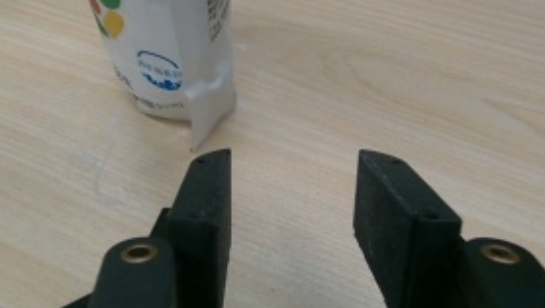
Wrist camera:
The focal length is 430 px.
| point (228, 275) camera distance | 0.145 meters. |
| real distance point (228, 275) to point (420, 206) | 0.086 meters. |
| distant one of point (420, 206), point (251, 269) | Point (251, 269). |
| point (422, 155) z-depth | 0.183 meters. |
